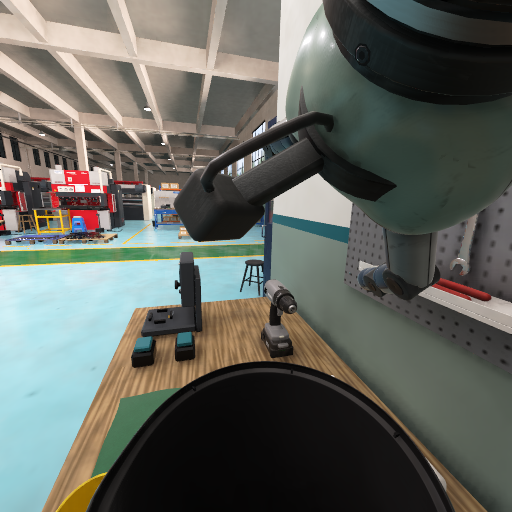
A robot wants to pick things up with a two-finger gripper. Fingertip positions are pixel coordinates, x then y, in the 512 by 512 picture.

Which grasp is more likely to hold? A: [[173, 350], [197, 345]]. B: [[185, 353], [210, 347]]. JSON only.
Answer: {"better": "A", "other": "slips"}

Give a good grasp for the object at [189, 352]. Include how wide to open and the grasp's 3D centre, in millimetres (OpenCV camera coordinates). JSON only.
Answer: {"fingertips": [[172, 348], [198, 345]], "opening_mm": 79, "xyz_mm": [-223, 286, 774]}

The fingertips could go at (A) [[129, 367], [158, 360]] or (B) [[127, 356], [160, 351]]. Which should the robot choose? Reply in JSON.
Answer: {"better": "B", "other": "misses"}

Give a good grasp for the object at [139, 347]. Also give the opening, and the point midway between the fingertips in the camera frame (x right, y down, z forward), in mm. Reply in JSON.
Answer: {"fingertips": [[130, 354], [160, 349]], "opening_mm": 84, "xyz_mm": [-334, 291, 744]}

